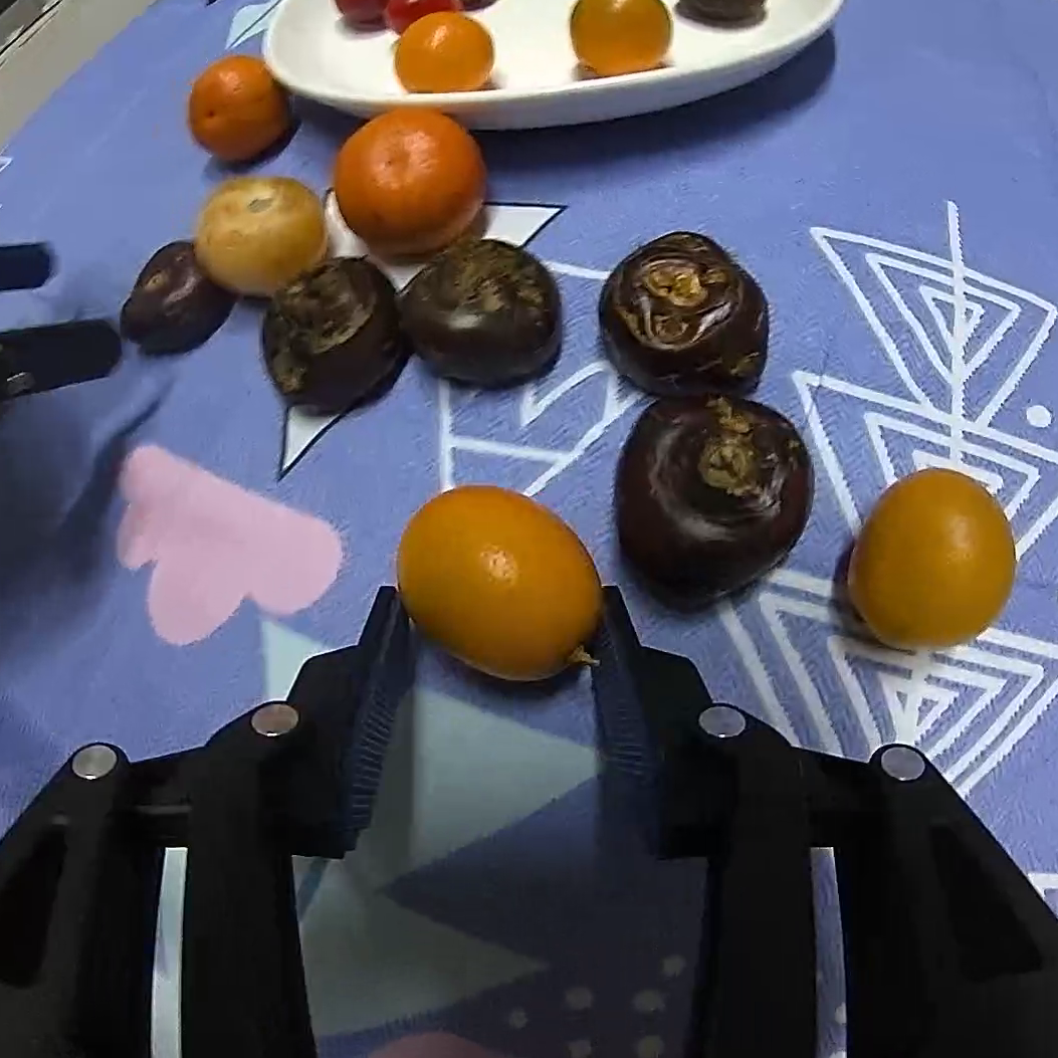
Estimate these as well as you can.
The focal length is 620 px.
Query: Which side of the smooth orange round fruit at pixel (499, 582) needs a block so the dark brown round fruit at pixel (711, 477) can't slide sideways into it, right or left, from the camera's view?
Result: Right
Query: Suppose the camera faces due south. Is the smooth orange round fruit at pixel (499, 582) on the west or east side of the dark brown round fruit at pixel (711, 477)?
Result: East
